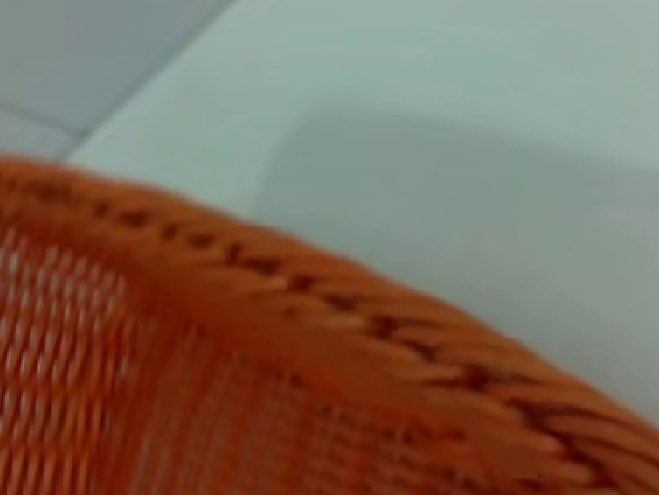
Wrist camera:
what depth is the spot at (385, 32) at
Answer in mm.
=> 441
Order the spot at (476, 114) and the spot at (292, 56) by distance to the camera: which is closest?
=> spot at (476, 114)
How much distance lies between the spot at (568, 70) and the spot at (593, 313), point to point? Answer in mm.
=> 88
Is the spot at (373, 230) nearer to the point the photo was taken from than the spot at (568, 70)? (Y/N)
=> N
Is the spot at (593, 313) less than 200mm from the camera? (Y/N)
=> N
